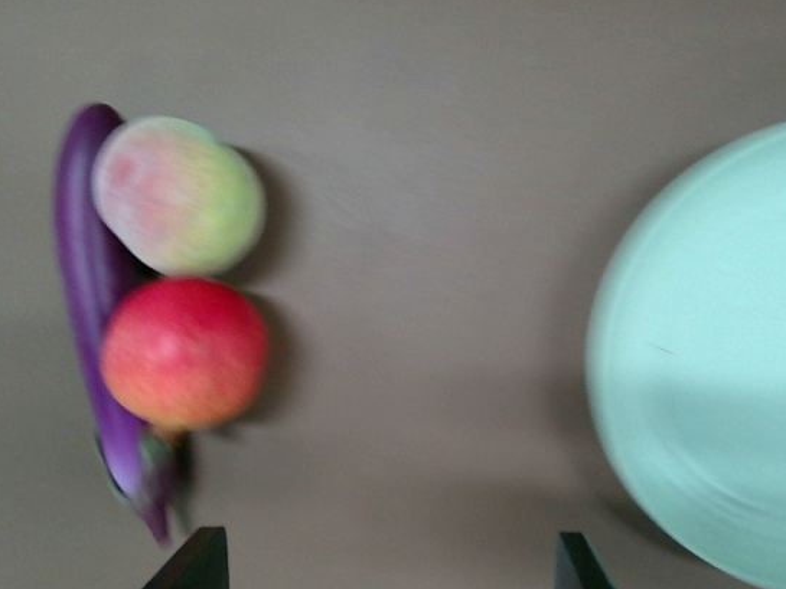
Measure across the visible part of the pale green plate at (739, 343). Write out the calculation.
Physical size ≈ 21.0 cm
Edges: (739, 141), (739, 576)
Apparent size = 576 - 141 = 435 px
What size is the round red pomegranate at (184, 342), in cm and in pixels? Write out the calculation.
Physical size ≈ 7.4 cm
Edges: (184, 278), (184, 429)
Apparent size = 429 - 278 = 151 px
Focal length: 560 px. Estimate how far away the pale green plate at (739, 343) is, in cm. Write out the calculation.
Depth = focal length · physical size / apparent size = 560 · 21.0 / 435 = 27.0 cm
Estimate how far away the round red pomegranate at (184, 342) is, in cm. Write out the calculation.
Depth = focal length · physical size / apparent size = 560 · 7.4 / 151 = 27.4 cm
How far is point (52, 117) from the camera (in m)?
0.336
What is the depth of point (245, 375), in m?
0.281
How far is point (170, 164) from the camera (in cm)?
25.2
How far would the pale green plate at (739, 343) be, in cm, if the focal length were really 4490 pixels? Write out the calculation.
Depth = focal length · physical size / apparent size = 4490 · 21.0 / 435 = 216.8 cm
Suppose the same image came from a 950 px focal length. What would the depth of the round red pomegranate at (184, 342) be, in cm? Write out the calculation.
Depth = focal length · physical size / apparent size = 950 · 7.4 / 151 = 46.6 cm
